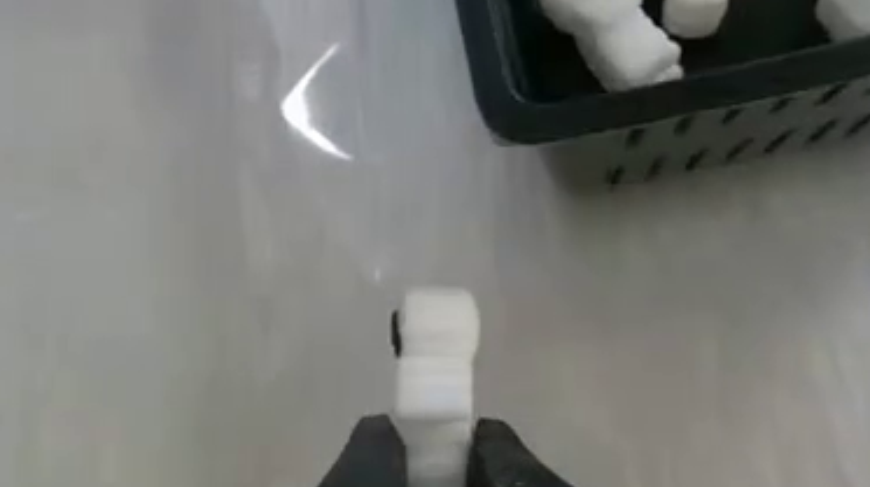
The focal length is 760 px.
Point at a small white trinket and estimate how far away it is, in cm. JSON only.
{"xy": [435, 366], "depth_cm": 10.3}
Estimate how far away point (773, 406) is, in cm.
13.3
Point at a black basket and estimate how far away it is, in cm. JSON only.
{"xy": [738, 87], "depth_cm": 9.4}
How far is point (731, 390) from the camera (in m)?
0.14
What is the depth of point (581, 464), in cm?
13.7
